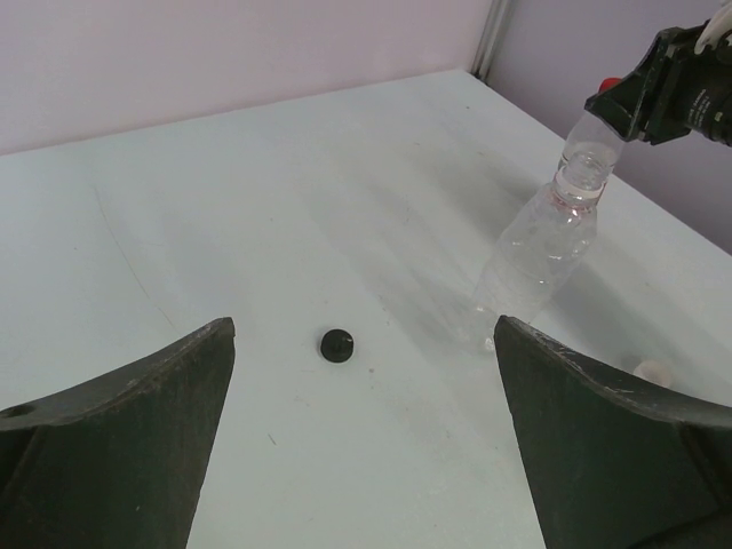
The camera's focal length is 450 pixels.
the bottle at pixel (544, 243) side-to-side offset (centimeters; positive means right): +12.9
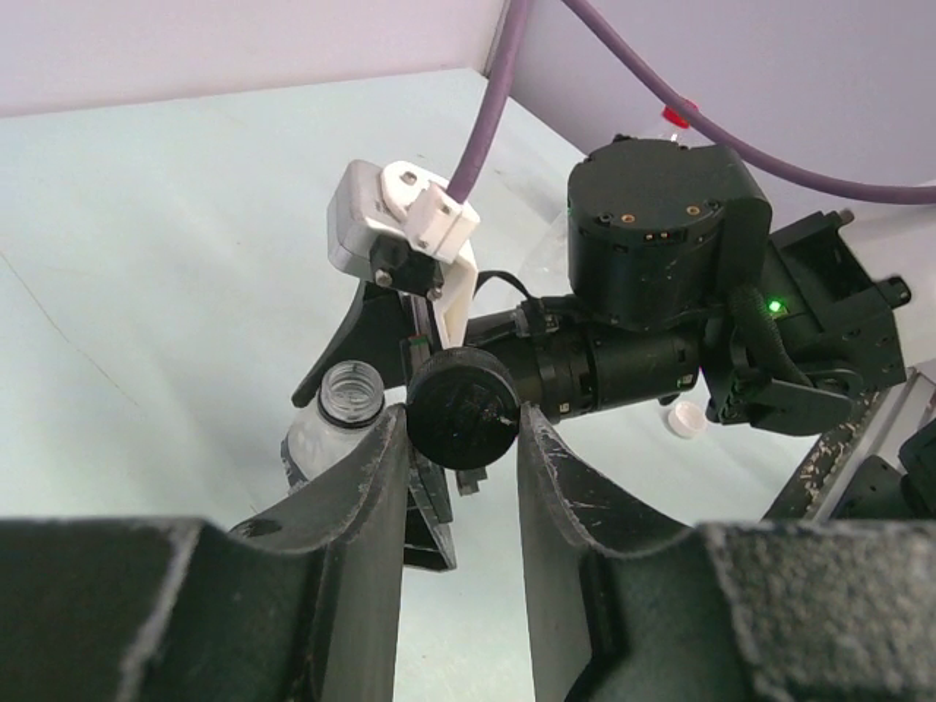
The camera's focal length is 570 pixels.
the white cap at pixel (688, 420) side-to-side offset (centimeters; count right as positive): +19.6
